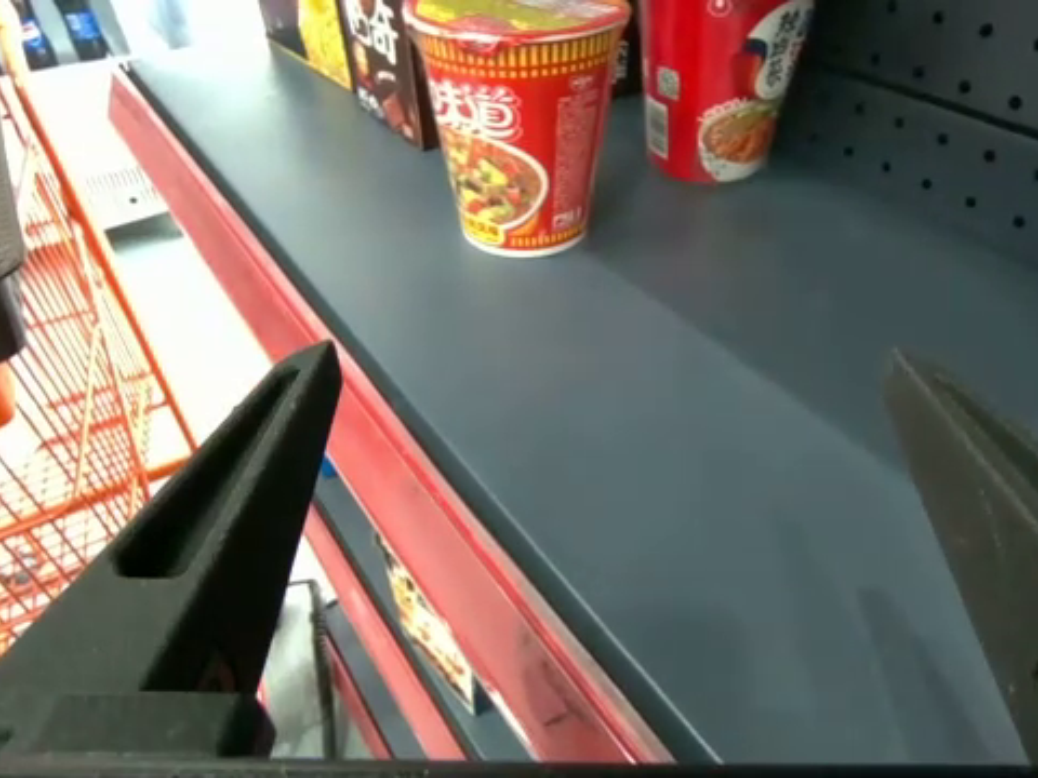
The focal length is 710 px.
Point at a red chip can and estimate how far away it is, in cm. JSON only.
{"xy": [725, 44], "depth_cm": 36.6}
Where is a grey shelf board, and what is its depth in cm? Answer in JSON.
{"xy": [628, 381], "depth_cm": 30.4}
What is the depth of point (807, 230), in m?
0.379
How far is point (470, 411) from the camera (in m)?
0.294
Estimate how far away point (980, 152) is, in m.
0.360
